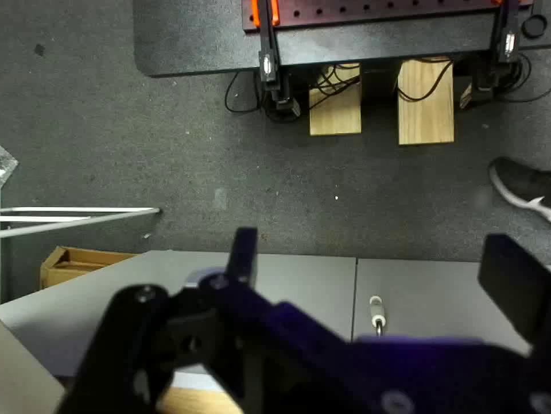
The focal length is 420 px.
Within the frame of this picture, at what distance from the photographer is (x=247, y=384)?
0.100 m

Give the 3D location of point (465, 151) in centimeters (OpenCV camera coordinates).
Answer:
(44.4, -12.9, 97.6)

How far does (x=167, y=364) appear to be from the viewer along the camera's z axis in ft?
0.366

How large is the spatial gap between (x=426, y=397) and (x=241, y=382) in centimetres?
4.6

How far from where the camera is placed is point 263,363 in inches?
3.82

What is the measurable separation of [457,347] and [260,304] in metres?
0.047

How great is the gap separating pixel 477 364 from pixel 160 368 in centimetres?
7.3

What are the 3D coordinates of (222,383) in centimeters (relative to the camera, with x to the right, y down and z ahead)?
(-1.4, 4.6, 11.1)

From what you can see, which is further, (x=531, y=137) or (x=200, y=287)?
(x=531, y=137)

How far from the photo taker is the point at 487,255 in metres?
0.155

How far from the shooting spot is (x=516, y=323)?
134 mm

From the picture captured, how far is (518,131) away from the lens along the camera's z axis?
950 mm

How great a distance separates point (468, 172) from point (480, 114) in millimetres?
137

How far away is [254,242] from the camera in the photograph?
0.144m

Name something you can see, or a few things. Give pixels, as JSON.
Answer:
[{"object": "shoe", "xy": [538, 192]}, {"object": "black table", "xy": [187, 39]}]

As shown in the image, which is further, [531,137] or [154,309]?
[531,137]

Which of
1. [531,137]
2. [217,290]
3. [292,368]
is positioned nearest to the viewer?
[292,368]

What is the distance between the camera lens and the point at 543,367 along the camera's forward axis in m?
0.077
